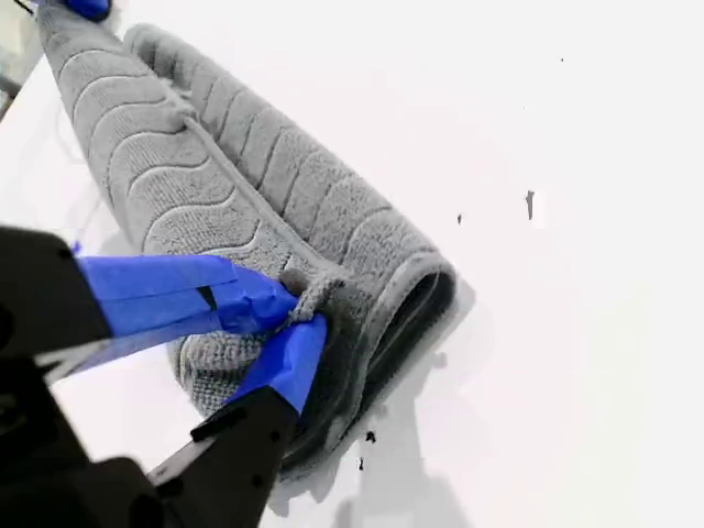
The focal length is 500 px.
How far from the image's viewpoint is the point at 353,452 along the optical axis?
159 mm

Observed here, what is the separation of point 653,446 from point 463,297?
0.201 ft

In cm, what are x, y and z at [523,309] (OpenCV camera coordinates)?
(4.8, 1.3, 14.4)

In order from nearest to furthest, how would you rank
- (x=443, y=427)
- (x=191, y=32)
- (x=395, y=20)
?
(x=443, y=427)
(x=395, y=20)
(x=191, y=32)

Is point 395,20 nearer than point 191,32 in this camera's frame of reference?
Yes

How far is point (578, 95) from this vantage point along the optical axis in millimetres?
149

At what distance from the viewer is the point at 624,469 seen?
0.12 metres

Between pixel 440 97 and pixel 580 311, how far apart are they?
0.303 feet

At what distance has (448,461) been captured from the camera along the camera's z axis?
14.4cm

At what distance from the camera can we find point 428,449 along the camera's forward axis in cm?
14.8

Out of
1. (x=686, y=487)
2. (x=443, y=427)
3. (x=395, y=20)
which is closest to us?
(x=686, y=487)

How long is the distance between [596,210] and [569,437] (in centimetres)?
6.1

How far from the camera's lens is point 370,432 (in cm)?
15.9

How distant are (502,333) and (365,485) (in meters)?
0.06

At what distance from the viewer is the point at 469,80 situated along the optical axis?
0.576ft

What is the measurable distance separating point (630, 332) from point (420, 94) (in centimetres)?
11.1

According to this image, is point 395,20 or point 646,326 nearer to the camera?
point 646,326

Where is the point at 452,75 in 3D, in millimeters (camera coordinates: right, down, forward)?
(35, -68, 180)

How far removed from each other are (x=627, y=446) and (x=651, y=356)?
2.2 cm

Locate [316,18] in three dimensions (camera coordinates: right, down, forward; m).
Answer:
(-0.019, -0.116, 0.237)

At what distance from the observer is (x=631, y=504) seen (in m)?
0.12

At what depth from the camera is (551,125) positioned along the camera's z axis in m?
0.15

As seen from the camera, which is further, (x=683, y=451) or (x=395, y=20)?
(x=395, y=20)
